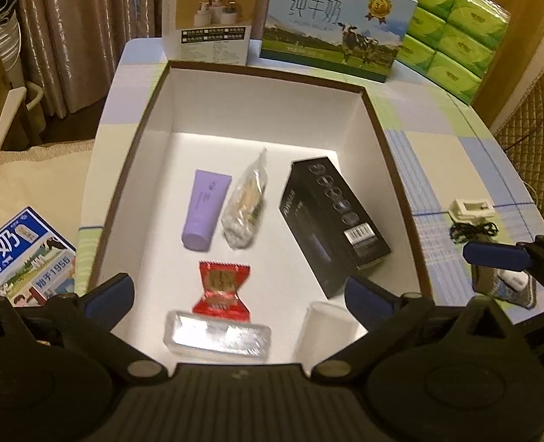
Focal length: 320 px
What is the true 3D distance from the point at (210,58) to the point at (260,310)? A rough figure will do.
41 cm.
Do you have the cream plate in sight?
No.
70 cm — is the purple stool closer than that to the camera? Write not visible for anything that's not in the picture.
not visible
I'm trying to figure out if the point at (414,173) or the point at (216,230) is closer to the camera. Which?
The point at (216,230).
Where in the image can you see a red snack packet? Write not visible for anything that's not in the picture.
(222,288)
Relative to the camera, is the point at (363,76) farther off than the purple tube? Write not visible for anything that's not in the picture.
Yes.
